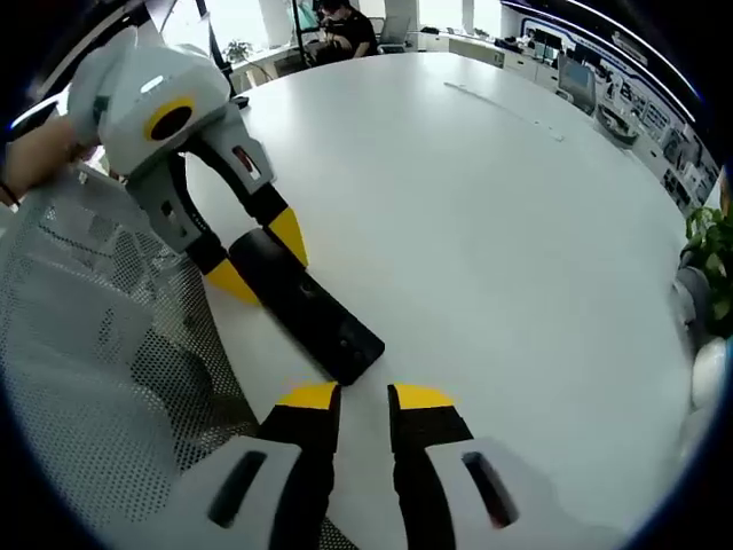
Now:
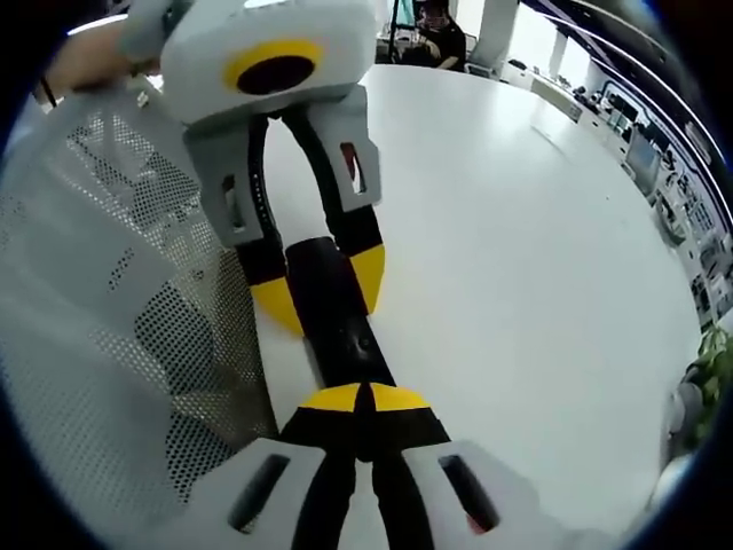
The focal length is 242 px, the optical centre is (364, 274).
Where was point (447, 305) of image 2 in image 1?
[388, 248]
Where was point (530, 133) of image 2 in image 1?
[451, 87]
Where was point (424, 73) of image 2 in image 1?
[340, 67]
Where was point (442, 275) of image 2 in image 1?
[378, 225]
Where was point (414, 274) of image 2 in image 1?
[352, 232]
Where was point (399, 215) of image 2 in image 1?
[330, 191]
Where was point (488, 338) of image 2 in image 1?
[437, 265]
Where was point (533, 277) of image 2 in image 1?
[471, 203]
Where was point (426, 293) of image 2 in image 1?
[367, 244]
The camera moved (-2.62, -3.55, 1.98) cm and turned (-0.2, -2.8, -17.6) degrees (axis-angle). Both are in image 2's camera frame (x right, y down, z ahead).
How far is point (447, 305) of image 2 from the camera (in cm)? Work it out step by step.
Match in image 1: (388, 248)
Lens distortion: small
Without the rotation = (388, 248) rotated by (0.2, 2.8, 17.6) degrees = (407, 257)
Shift in y = 257 - 305 = -48 px
Pixels from centre = 257 - 274 = -17 px
Depth = (focal length * move down - pixels from centre * move ahead) / shift = (242 * (-3.55) - (-17) * 1.98) / (-48) = (-859.1 - (-33.66)) / (-48) = -825.44 / (-48) = 17.2 cm
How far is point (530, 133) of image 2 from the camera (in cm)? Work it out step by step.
Match in image 1: (451, 87)
Lens distortion: too large to triangulate
Estimated depth ~ 35.2 cm
